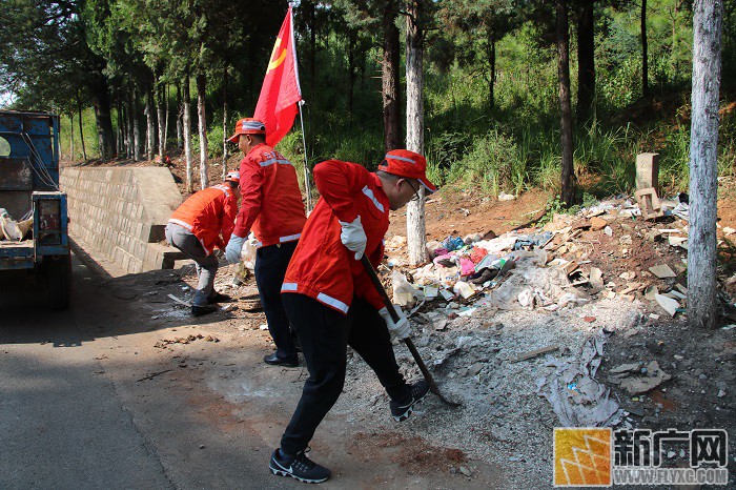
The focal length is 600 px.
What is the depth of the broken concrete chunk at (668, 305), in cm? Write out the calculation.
Endpoints: (655, 294), (676, 312)
Real span ≈ 22.0 cm
Apparent span = sqrt((676 - 655)^2 + (312 - 294)^2) = 28 px
Depth = focal length * real span / apparent span = 600 * 22.0 / 28 = 471.4 cm
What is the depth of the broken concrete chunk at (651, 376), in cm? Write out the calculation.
Endpoints: (619, 386), (671, 376)
Real span ≈ 34.2 cm
Apparent span = sqrt((671 - 619)^2 + (386 - 376)^2) = 53 px
Depth = focal length * real span / apparent span = 600 * 34.2 / 53 = 387.2 cm
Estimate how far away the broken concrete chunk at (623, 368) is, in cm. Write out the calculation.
Endpoints: (609, 370), (640, 366)
Real span ≈ 21.6 cm
Apparent span = sqrt((640 - 609)^2 + (370 - 366)^2) = 31 px
Depth = focal length * real span / apparent span = 600 * 21.6 / 31 = 418.1 cm
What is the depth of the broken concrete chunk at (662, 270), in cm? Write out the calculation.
Endpoints: (648, 268), (676, 276)
Real span ≈ 25.4 cm
Apparent span = sqrt((676 - 648)^2 + (276 - 268)^2) = 29 px
Depth = focal length * real span / apparent span = 600 * 25.4 / 29 = 525.5 cm
